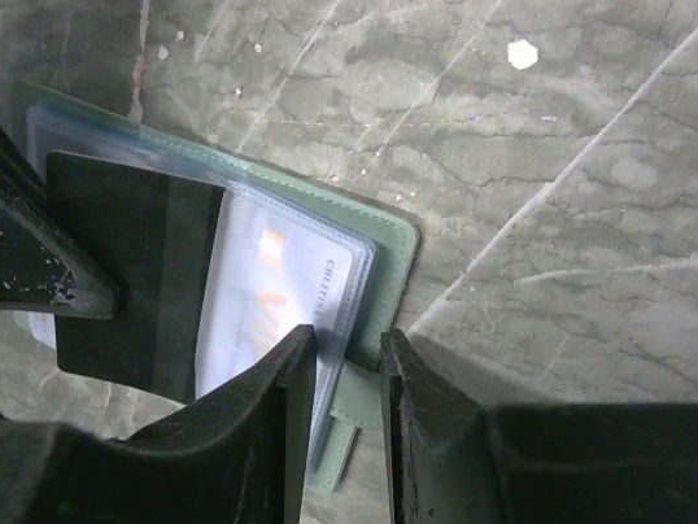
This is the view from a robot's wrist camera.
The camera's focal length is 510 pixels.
**So how far away from us is pixel (x=287, y=56) in this picture? A rough figure will do.**
150 mm

**Can you tell how far pixel (x=383, y=270) is from the camera? A rough figure will do.**
154 mm

**Please report the distance between the lens and pixel (x=293, y=278). A rough figure will do.**
156 mm

**What's the 3D distance pixel (x=287, y=56) to pixel (x=73, y=296)? A rough figure will do.**
101 mm

